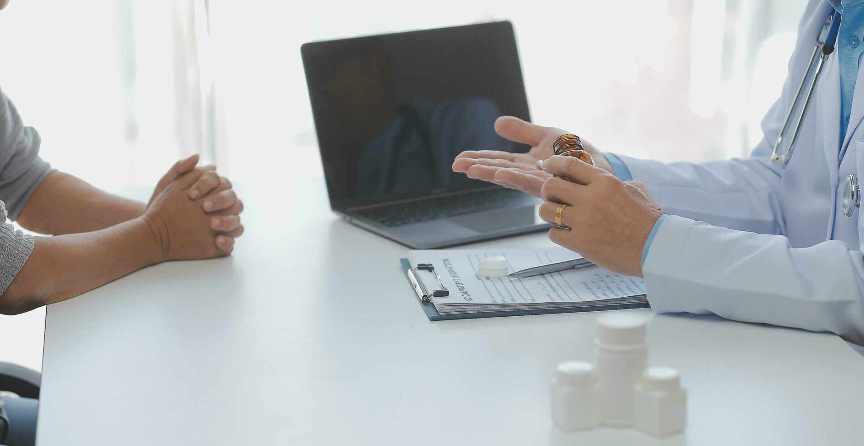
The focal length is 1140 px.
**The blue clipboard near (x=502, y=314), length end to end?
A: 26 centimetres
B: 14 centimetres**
A: 26 centimetres

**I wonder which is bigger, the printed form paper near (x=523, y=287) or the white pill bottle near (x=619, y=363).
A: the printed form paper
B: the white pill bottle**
A: the printed form paper

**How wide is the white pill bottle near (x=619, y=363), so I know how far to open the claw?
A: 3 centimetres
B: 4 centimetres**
B: 4 centimetres

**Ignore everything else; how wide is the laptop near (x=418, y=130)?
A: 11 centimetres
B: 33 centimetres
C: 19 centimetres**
B: 33 centimetres

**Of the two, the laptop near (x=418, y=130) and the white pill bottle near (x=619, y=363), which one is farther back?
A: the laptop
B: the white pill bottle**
A: the laptop

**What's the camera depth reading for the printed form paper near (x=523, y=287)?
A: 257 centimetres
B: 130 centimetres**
B: 130 centimetres

